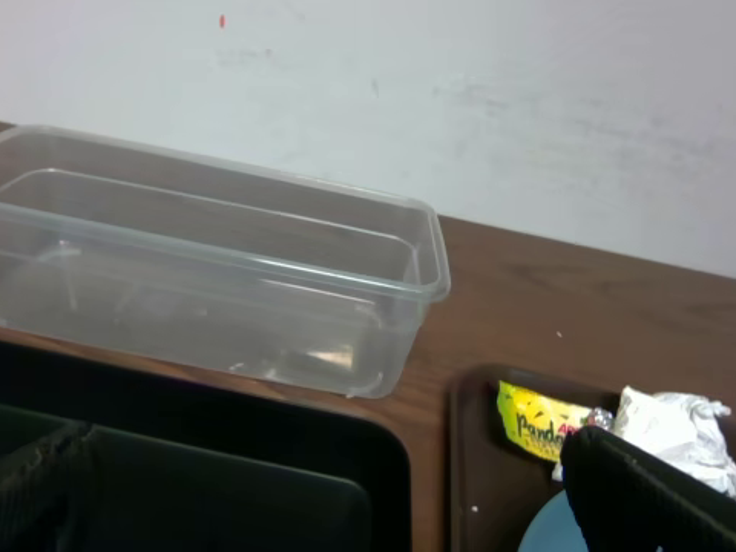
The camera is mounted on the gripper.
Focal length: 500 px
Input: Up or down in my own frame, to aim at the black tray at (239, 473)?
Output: Down.
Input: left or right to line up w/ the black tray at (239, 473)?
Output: Left.
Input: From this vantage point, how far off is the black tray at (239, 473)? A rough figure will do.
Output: Around 267 mm.
